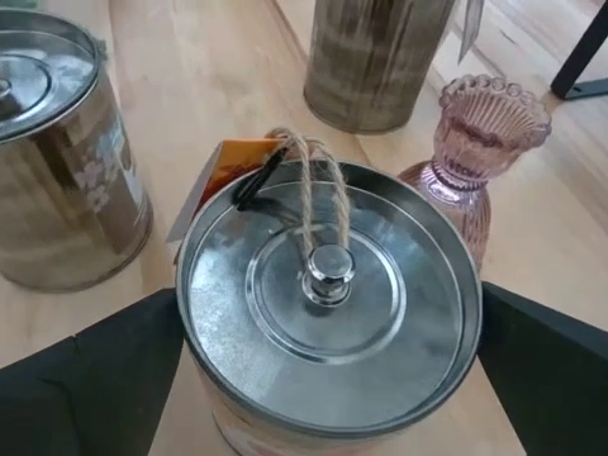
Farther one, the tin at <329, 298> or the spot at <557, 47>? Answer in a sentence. Of the two, the tin at <329, 298> and the spot at <557, 47>, the farther is the spot at <557, 47>.
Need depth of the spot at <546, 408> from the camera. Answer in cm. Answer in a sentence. From the viewpoint of this photo, the spot at <546, 408> is 8.0 cm away.
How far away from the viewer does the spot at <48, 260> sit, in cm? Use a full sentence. The distance between the camera and the spot at <48, 260> comes out to 16.3 cm.
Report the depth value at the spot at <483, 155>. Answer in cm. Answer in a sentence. The distance from the camera to the spot at <483, 155> is 15.0 cm.
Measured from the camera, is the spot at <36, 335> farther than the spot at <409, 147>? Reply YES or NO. NO.
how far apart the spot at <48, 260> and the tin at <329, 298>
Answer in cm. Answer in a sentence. The Euclidean distance from the spot at <48, 260> to the tin at <329, 298> measures 12.7 cm.
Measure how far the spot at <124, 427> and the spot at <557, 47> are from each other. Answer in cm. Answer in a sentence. Measured in 3D, the distance from the spot at <124, 427> to the spot at <557, 47> is 42.4 cm.
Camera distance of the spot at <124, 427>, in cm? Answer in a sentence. Looking through the camera, the spot at <124, 427> is about 7.3 cm away.
